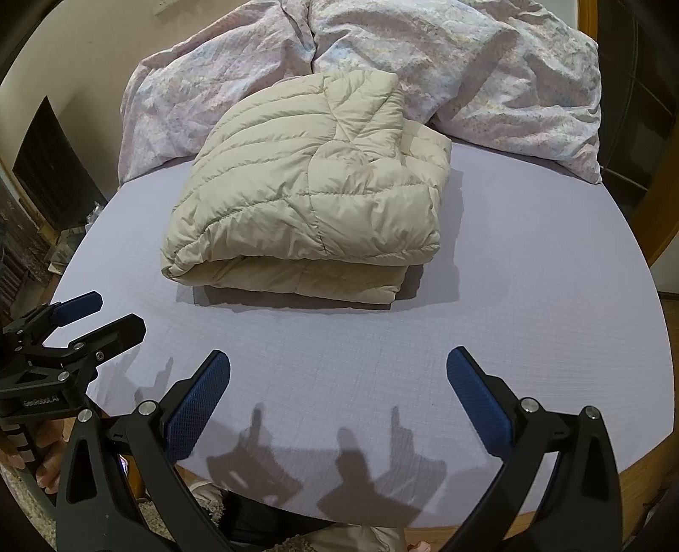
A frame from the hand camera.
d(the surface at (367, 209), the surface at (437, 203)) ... 2.5 inches
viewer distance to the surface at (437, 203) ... 7.5 inches
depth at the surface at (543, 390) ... 6.3 inches
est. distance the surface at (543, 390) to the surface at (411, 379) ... 5.1 inches
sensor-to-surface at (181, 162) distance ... 18.8 inches
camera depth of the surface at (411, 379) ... 7.6 inches
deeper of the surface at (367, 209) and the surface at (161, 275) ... the surface at (161, 275)
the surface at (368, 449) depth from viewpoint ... 6.5 inches
